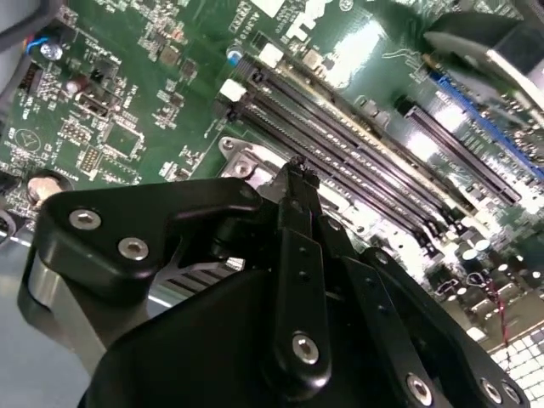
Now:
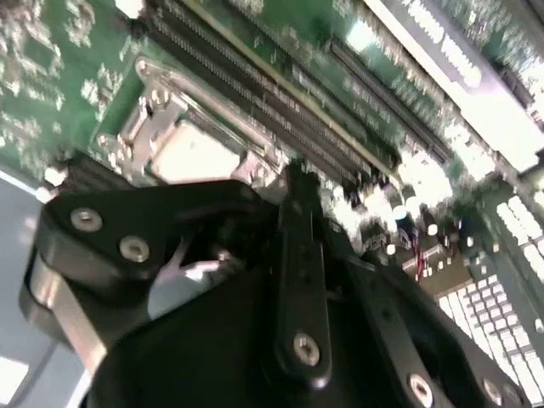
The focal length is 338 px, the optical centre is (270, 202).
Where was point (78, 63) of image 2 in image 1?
[160, 144]
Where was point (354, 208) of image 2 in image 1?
[431, 257]
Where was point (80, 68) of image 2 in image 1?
[161, 148]
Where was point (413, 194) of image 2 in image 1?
[480, 234]
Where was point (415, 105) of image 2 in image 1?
[483, 154]
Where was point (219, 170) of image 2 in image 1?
hidden
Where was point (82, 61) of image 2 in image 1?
[165, 142]
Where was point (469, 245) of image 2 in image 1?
[536, 276]
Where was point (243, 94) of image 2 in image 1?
[322, 158]
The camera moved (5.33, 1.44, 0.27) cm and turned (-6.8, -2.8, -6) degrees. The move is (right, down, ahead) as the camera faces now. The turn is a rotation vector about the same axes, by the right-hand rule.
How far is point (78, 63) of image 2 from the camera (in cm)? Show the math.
In image 1: (160, 144)
Lens distortion: small
Without the rotation = (160, 144) rotated by (6.8, 2.8, 6) degrees = (184, 92)
Parallax in x = 184 - 78 = 106 px
Pixels from centre = 184 - 270 = -86 px
Depth = (focal length * move right - pixels from centre * move ahead) / parallax = (338 * 5.33 - (-86) * 0.27) / 106 = (1801.54 - (-23.22)) / 106 = 1824.76 / 106 = 17.2 cm
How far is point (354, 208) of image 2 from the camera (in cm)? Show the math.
In image 1: (431, 257)
Lens distortion: small
Without the rotation = (431, 257) rotated by (6.8, 2.8, 6) degrees = (444, 235)
Parallax in x = 444 - 354 = 90 px
Pixels from centre = 444 - 270 = 174 px
Depth = (focal length * move right - pixels from centre * move ahead) / parallax = (338 * 5.33 - 174 * 0.27) / 90 = (1801.54 - 46.98) / 90 = 1754.56 / 90 = 19.5 cm
